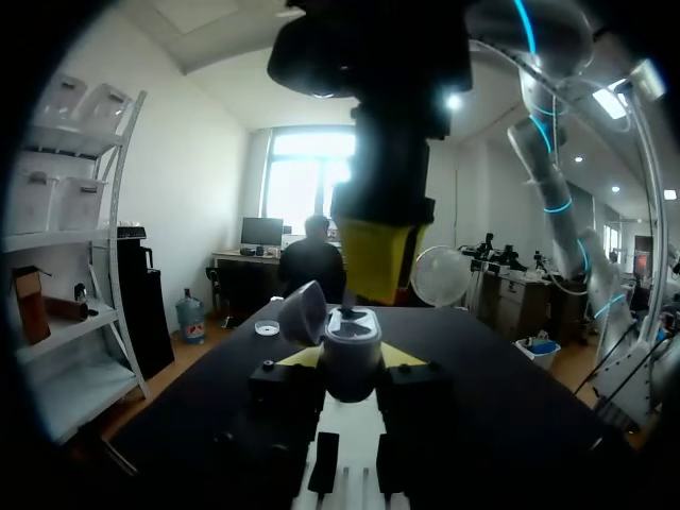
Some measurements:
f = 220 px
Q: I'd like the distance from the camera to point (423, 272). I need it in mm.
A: Roughly 1123 millimetres from the viewpoint.
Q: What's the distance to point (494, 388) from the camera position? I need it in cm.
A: That's 27.2 centimetres.
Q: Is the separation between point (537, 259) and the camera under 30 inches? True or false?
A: False.
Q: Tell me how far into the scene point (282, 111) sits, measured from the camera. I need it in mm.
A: It's about 2266 millimetres away.
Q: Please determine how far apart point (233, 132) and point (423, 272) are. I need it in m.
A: Estimated: 2.805 metres.
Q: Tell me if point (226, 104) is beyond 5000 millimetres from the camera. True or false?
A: False.
